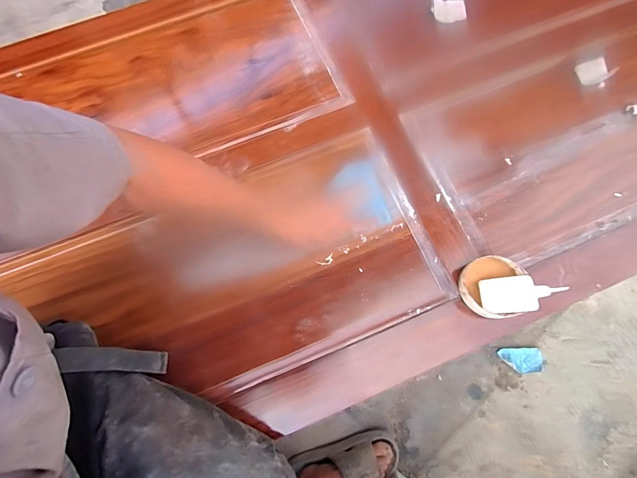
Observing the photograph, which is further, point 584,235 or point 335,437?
point 335,437

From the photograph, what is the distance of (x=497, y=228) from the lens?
55.5cm

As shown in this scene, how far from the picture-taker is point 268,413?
1.541 feet

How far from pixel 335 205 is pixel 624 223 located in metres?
0.507

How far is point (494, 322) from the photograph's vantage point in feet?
1.664

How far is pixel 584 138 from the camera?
23.89 inches

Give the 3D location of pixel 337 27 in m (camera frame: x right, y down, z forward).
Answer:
(0.041, -0.456, 0.699)

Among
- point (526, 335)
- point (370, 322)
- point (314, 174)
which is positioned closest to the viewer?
point (370, 322)

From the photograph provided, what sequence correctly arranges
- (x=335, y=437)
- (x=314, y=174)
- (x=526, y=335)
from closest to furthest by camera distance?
(x=314, y=174), (x=335, y=437), (x=526, y=335)

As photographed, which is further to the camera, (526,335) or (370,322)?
(526,335)

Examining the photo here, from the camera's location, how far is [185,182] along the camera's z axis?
13.20 inches

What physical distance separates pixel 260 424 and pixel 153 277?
0.929 feet

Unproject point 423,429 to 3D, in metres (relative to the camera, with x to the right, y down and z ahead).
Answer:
(0.285, 0.514, 0.877)

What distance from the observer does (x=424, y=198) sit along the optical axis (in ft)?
1.883

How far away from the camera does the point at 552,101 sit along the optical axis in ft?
2.091

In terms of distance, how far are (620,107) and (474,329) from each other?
1.762ft

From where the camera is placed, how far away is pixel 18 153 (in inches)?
7.74

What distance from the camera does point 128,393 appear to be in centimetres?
41.7

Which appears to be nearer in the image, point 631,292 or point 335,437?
point 335,437

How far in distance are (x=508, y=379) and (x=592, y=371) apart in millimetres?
246

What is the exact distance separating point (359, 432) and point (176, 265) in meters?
0.652

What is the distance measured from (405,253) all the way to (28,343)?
47.3cm

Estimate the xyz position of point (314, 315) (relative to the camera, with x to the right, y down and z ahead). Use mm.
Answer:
(-7, 121, 513)
